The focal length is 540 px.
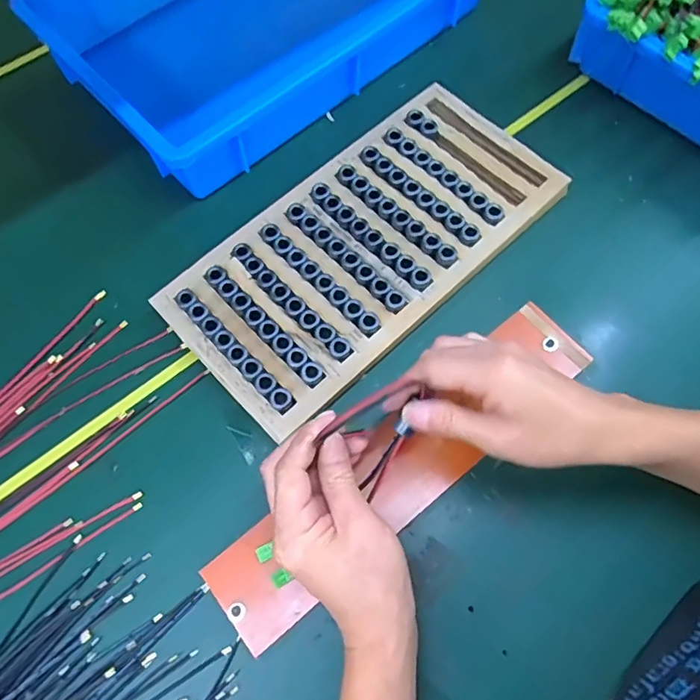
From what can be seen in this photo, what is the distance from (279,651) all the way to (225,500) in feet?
0.379

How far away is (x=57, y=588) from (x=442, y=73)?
2.385 ft

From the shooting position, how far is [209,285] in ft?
1.519

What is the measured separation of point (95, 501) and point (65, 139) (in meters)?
0.393

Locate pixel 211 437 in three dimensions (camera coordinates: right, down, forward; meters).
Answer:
(-0.114, 0.072, 0.440)

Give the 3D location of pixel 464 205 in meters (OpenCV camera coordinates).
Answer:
(0.102, -0.129, 0.479)

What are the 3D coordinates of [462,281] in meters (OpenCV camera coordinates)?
(0.098, -0.059, 0.467)

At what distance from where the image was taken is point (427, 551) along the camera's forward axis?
0.398 meters

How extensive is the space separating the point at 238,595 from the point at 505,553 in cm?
20.1

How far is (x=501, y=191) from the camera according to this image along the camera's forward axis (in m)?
0.496

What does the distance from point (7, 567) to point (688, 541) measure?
50.6 cm

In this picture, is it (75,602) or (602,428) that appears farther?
(75,602)

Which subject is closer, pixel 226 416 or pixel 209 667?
pixel 209 667

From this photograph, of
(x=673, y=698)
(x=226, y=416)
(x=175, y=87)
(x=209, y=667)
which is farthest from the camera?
(x=175, y=87)

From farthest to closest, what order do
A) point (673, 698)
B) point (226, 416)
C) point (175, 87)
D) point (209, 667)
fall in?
1. point (175, 87)
2. point (226, 416)
3. point (209, 667)
4. point (673, 698)

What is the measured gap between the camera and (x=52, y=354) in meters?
0.468

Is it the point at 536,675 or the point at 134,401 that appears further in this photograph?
the point at 134,401

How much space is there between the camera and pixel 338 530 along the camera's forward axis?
0.335 meters

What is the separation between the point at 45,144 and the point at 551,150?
534mm

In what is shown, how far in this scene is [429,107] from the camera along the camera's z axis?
532 millimetres

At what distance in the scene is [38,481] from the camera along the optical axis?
16.79 inches

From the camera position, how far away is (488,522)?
41.5 centimetres

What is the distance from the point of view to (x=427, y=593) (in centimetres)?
38.9
